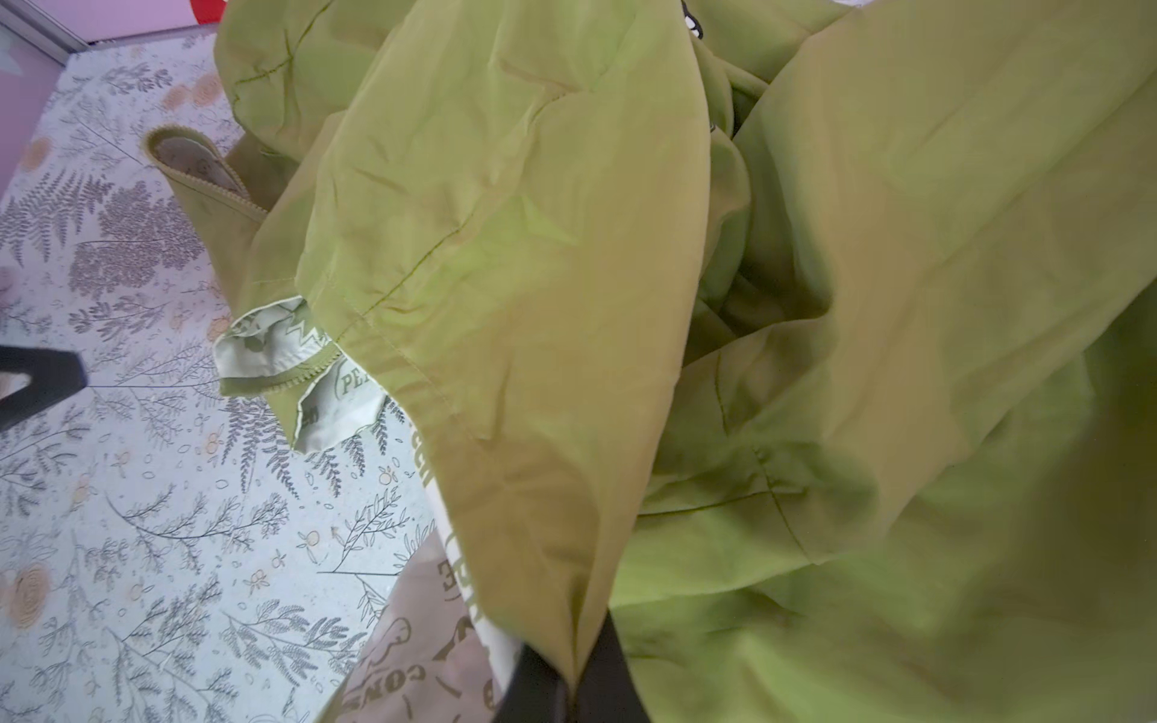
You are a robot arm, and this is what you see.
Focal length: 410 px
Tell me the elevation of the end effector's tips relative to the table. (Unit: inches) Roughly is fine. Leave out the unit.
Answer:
5
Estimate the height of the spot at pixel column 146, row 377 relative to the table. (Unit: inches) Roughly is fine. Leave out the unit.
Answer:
0
